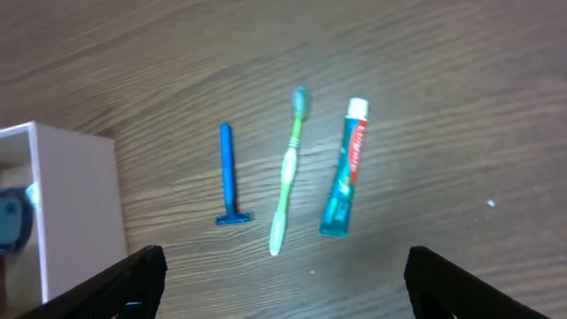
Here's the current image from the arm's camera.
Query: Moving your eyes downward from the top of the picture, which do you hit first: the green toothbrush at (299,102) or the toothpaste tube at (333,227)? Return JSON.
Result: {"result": "the green toothbrush"}
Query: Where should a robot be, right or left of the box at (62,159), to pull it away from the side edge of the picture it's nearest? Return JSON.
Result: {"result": "right"}
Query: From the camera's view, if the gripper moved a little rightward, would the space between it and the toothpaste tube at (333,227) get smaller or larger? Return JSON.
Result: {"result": "smaller"}
